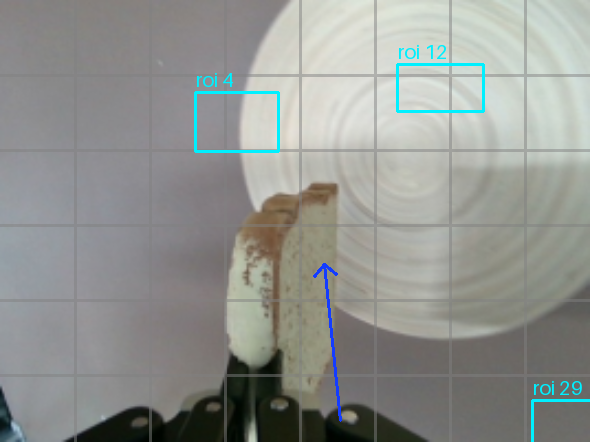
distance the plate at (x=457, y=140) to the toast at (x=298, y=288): 22 centimetres.
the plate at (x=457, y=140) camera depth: 33 centimetres.
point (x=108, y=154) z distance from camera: 59 centimetres.
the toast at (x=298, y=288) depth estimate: 17 centimetres.
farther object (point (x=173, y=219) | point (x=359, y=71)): Point (x=173, y=219).
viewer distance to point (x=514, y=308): 35 centimetres.
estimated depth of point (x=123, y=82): 53 centimetres.
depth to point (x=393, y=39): 32 centimetres.
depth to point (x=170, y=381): 66 centimetres.
